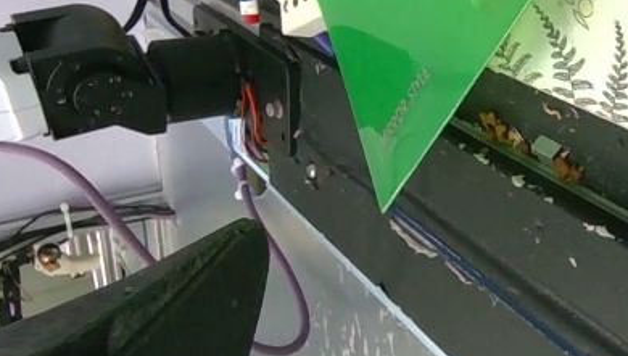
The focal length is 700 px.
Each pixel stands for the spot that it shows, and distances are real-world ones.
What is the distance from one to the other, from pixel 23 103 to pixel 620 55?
37.4 cm

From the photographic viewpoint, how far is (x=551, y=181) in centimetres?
29.3

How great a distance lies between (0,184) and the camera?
0.84 meters

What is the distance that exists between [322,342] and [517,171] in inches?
11.02

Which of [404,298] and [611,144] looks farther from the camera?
[404,298]

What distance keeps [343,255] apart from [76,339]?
0.38 metres

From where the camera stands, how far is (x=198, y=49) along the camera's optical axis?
1.761ft

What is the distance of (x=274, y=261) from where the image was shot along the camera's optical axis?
59.6 cm

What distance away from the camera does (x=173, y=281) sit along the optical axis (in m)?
0.11

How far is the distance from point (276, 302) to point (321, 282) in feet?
0.37

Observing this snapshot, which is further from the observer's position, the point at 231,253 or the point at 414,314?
the point at 414,314

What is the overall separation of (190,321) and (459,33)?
17.9cm

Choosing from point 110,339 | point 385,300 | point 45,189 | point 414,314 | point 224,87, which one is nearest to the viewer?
point 110,339

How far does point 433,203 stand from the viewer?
0.36m

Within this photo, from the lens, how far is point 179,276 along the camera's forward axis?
0.381 feet

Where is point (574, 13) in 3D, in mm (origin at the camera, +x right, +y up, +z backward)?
(97, 62, -247)

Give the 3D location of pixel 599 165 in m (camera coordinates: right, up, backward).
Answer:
(0.118, 0.005, -0.272)

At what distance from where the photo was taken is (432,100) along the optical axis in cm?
28.4

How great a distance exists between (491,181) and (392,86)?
0.06 m

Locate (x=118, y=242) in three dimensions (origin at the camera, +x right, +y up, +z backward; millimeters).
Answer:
(-329, -111, -1321)

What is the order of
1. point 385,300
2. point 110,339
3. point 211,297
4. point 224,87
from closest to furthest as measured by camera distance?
point 110,339 < point 211,297 < point 385,300 < point 224,87

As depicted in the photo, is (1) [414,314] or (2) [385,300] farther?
(2) [385,300]

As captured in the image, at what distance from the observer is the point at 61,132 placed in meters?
0.49
